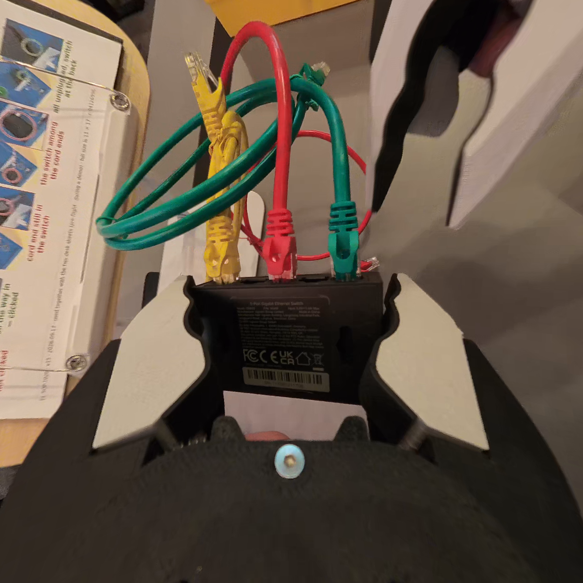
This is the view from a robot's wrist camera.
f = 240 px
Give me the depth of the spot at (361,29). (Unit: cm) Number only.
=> 30.6
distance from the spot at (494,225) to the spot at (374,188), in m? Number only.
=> 0.205
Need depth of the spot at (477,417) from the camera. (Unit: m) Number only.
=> 0.060
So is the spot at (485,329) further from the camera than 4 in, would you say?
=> yes
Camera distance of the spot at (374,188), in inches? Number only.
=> 4.6
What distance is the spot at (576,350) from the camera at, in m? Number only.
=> 0.214
